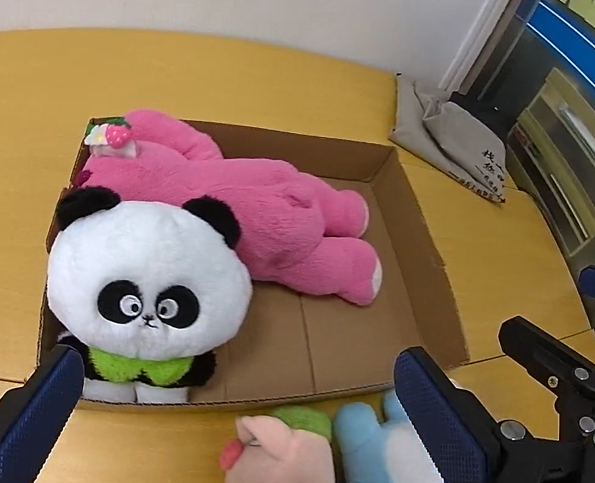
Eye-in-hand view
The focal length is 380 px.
The surface at (453, 445) is at a depth of 79 millimeters.
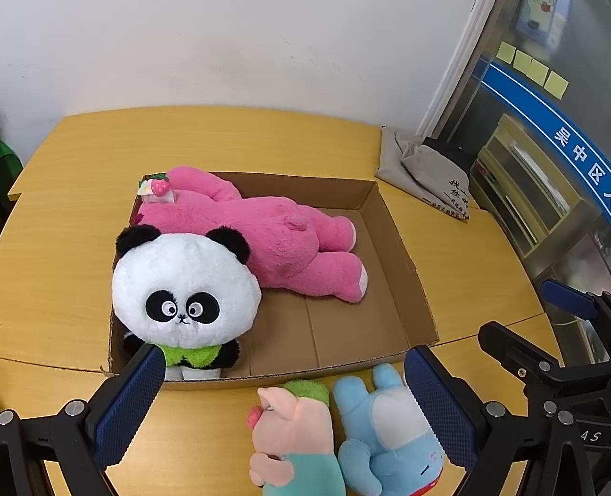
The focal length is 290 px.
The surface at (259, 190) is at a depth of 521 millimeters.
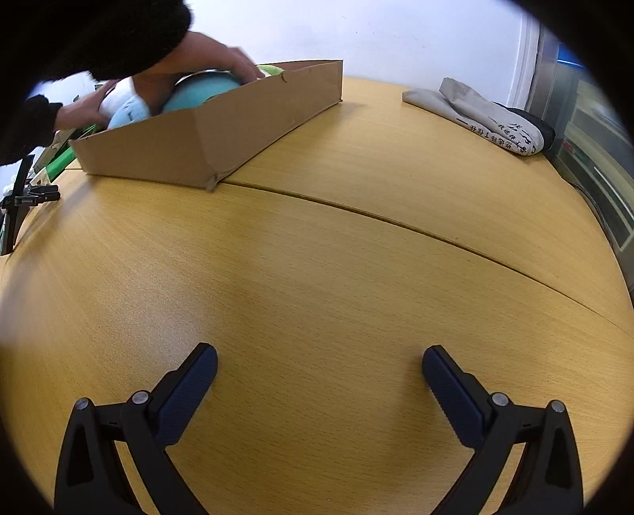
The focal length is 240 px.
The surface at (322, 277) is at a depth of 140 millimeters.
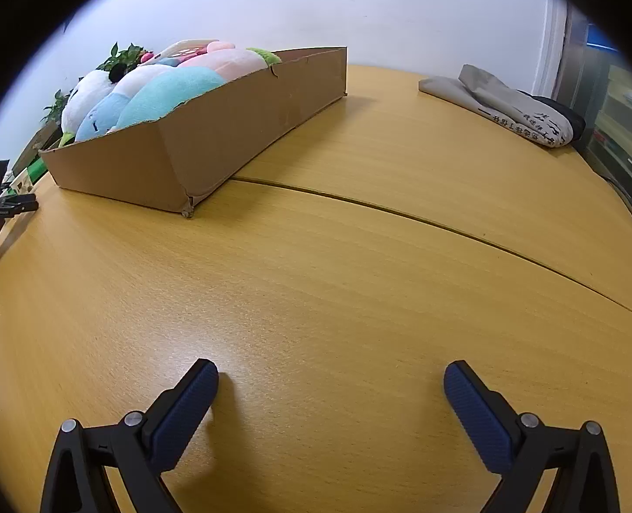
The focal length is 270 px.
The surface at (491, 107) is at a depth of 370 millimeters.
